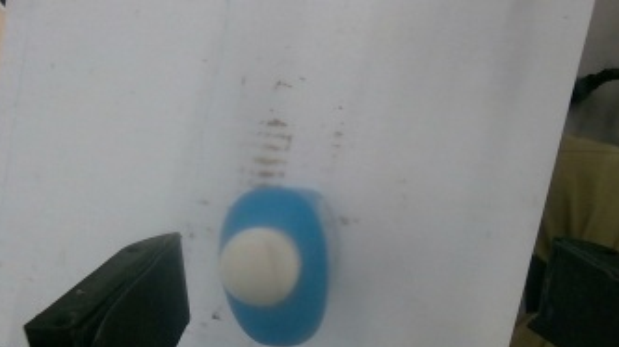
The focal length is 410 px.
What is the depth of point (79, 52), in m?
0.362
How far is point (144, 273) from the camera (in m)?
0.078
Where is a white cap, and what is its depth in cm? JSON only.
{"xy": [259, 255], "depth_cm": 16.3}
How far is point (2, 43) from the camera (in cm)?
36.6
